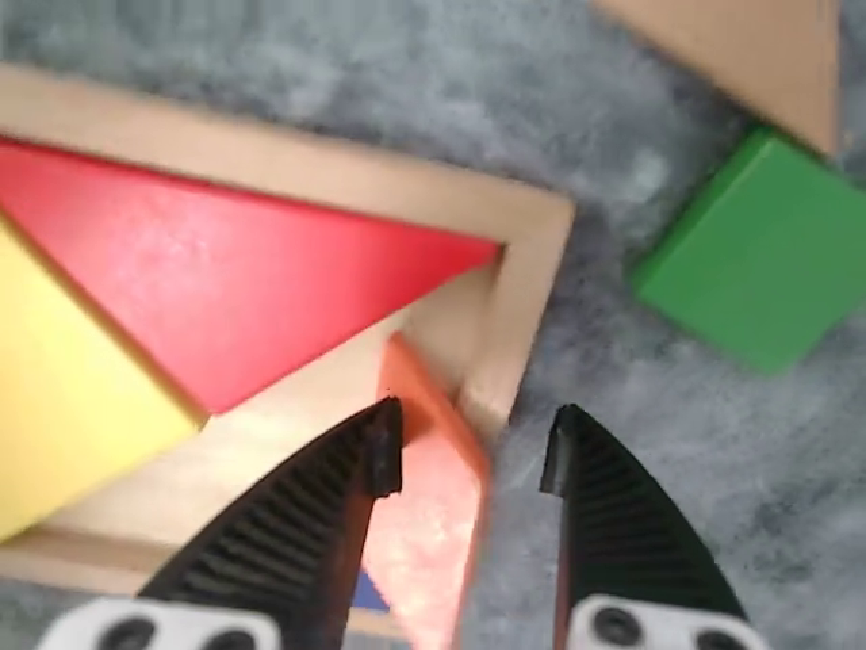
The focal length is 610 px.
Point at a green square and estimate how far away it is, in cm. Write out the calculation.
Location: (765, 259)
Edges: (694, 197), (841, 317)
Span in the image = sqrt((841 - 694)**2 + (317 - 197)**2) = 190 px
Actual span ~ 3.6 cm
Depth = focal length * actual span / span in the image = 610 * 3.6 / 190 = 11.6 cm
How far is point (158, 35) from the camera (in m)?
0.103
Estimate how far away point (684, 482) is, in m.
0.144
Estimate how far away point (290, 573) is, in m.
0.084
